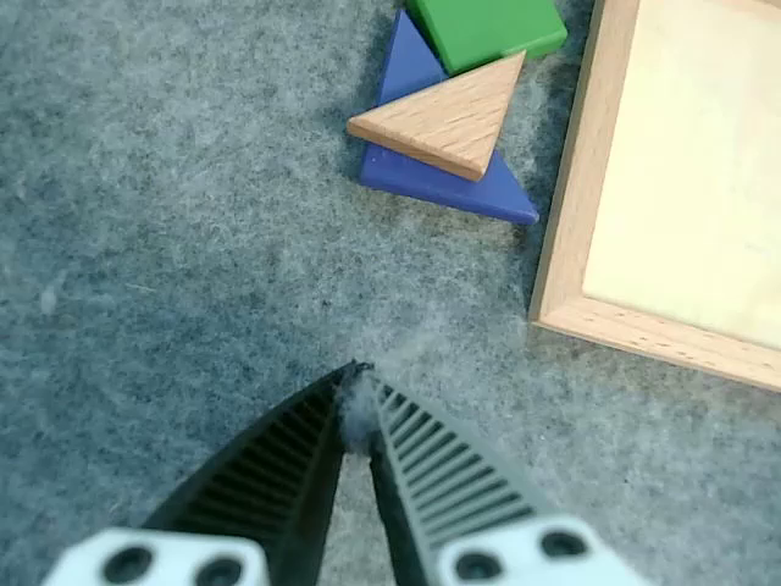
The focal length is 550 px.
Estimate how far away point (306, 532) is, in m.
0.088
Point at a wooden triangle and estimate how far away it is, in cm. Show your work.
Pixel: (446, 125)
Opposite edges: (433, 85), (470, 178)
Span in the image = sqrt((470 - 433)^2 + (178 - 85)^2) = 100 px
Actual span: about 2.4 cm
Distance = focal length * actual span / span in the image = 550 * 2.4 / 100 = 13.2 cm
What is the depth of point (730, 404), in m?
0.146
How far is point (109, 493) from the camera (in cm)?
13.0
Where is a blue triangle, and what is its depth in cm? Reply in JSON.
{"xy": [410, 70], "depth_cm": 14.2}
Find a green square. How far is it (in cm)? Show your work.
Pixel: (472, 33)
Opposite edges: (426, 37), (565, 37)
Span in the image = 565 - 426 = 139 px
Actual span: about 3.8 cm
Distance = focal length * actual span / span in the image = 550 * 3.8 / 139 = 15.0 cm
